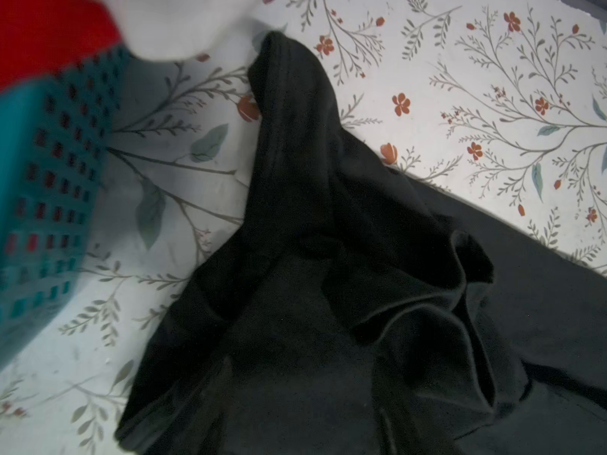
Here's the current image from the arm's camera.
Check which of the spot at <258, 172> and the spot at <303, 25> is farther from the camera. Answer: The spot at <303, 25>.
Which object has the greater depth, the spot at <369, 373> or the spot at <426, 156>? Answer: The spot at <426, 156>.
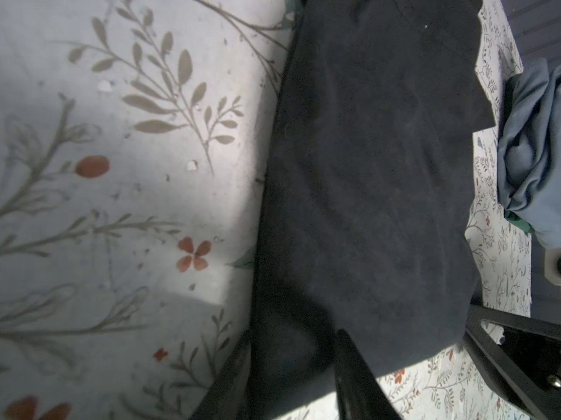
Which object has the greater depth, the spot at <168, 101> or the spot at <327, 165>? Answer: The spot at <327, 165>.
